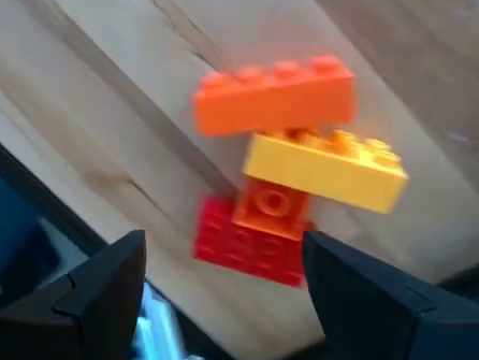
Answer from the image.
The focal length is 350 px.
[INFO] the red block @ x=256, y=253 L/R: Right
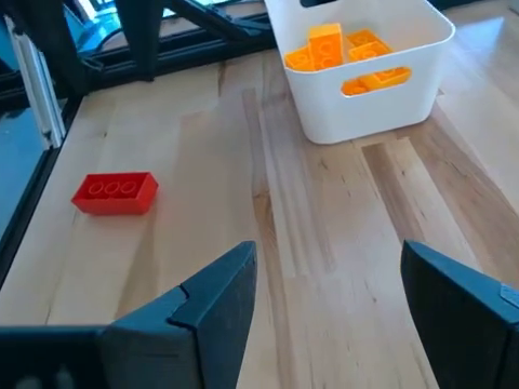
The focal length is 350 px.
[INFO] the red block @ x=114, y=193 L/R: Left
